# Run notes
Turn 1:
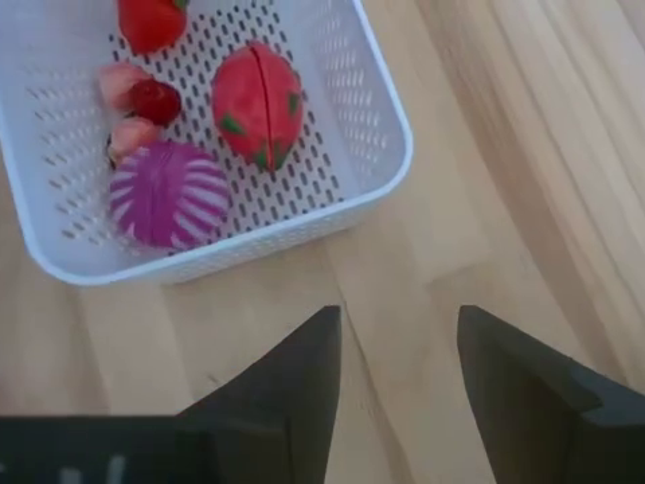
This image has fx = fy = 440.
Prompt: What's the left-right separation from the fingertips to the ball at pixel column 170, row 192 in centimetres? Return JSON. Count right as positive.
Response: {"right_cm": -10.0}

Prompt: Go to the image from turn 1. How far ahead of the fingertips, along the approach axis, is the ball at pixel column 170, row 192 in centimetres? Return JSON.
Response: {"value_cm": 9.9}

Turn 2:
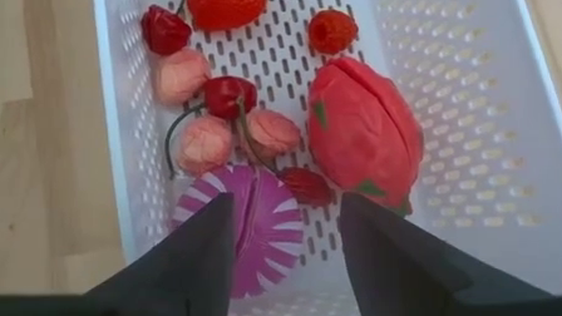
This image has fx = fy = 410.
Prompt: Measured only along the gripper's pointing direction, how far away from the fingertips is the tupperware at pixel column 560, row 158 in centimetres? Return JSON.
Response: {"value_cm": 1.8}

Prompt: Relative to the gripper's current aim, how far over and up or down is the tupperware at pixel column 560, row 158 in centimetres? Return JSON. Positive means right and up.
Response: {"right_cm": 8.3, "up_cm": 0.6}

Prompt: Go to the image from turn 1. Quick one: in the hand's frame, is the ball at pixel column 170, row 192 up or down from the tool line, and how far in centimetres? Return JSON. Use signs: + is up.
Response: {"up_cm": 0.8}

